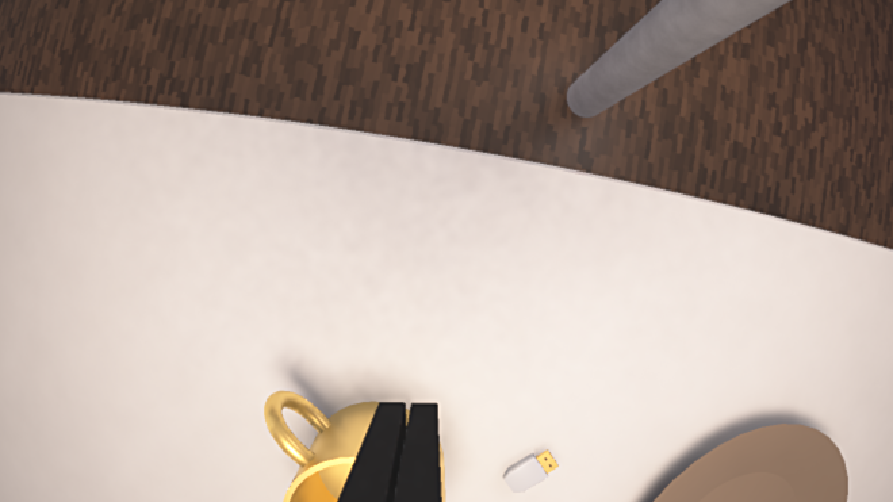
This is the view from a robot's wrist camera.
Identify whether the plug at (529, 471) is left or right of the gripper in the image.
right
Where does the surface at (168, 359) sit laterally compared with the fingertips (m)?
left by 0.177 m
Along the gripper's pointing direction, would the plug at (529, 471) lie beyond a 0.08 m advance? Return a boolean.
true
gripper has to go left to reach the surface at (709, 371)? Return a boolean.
false
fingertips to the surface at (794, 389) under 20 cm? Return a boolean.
false
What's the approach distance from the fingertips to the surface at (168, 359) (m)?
0.186 m
